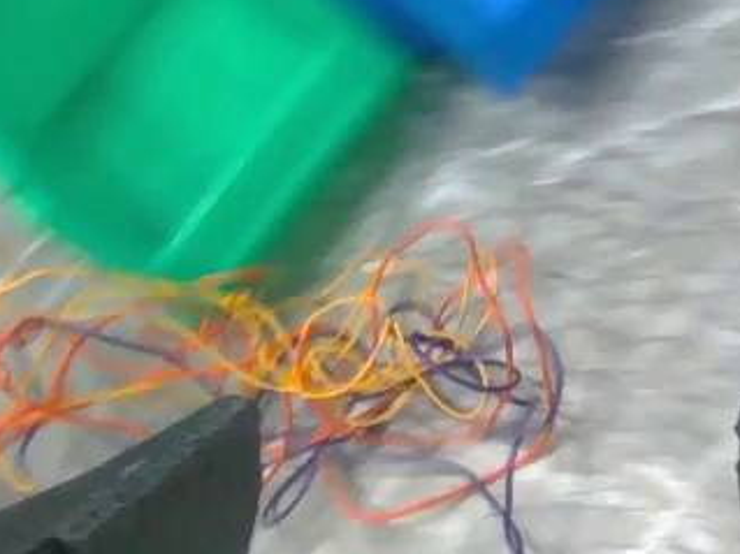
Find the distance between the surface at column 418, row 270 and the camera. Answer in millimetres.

363 mm

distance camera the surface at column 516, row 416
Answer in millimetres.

325 mm

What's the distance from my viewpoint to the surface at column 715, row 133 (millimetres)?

323 mm

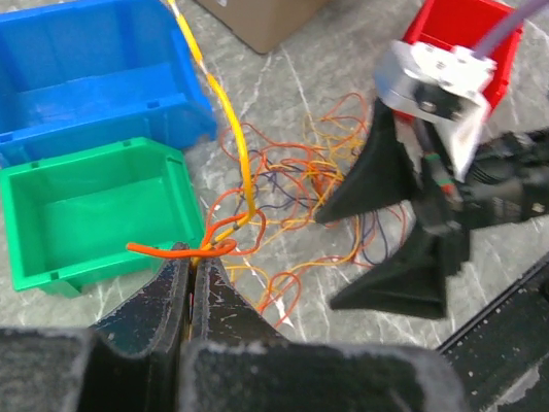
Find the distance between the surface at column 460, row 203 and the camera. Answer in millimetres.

265 mm

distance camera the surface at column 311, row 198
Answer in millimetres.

524 mm

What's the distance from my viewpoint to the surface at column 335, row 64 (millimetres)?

607 mm

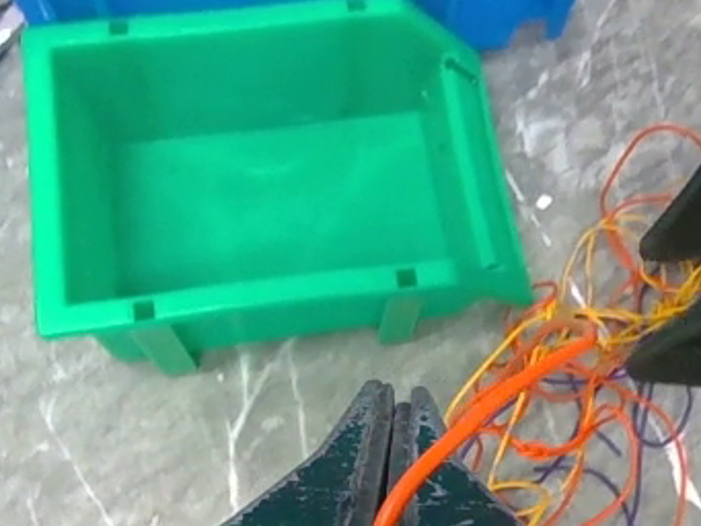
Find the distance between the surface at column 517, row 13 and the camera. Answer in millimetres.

397 mm

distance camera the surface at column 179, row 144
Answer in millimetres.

409 mm

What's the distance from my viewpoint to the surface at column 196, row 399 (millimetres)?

372 mm

